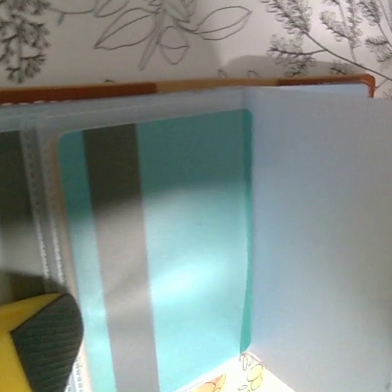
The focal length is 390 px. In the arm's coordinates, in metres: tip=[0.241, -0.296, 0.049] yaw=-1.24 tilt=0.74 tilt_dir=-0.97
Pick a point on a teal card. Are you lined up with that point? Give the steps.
Teal card: at (194, 246)
Spot straight below the gripper: (181, 266)
Gap right in the image: about 0.006 m
Gap up in the image: about 0.004 m
Image right, in the arm's axes = (cos(yaw), sin(yaw)) = (cos(-1.24), sin(-1.24)) = (0.325, -0.946)
Image up, in the arm's axes = (-sin(yaw), cos(yaw)) = (0.946, 0.325)
Move = gap right * image right + gap up * image up = 0.006 * (0.325, -0.946) + 0.004 * (0.946, 0.325) = (0.006, -0.004) m
Target = tip + move = (0.241, -0.296) + (0.006, -0.004) = (0.247, -0.300) m
Length of the move = sqrt(0.006^2 + (-0.004)^2) = 0.007 m
Lined up (within 0.02 m)? 0.007 < 0.02, so yes
